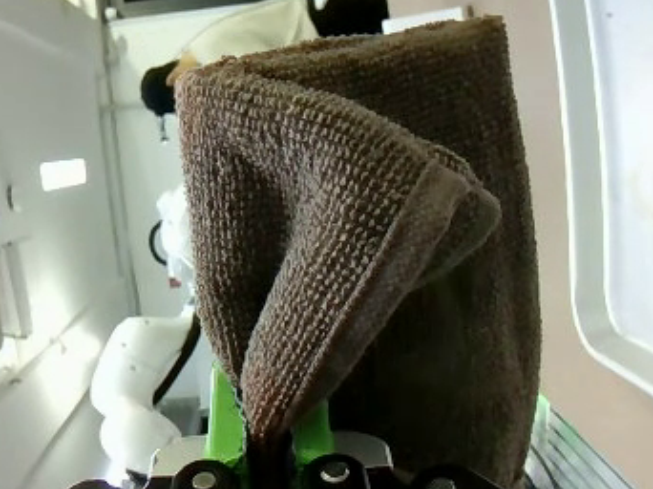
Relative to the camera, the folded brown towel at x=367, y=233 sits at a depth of 10.9 cm.
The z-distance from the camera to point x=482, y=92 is 14.3 cm.
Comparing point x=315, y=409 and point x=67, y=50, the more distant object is point x=67, y=50.
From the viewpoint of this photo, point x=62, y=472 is 385.4 cm away.
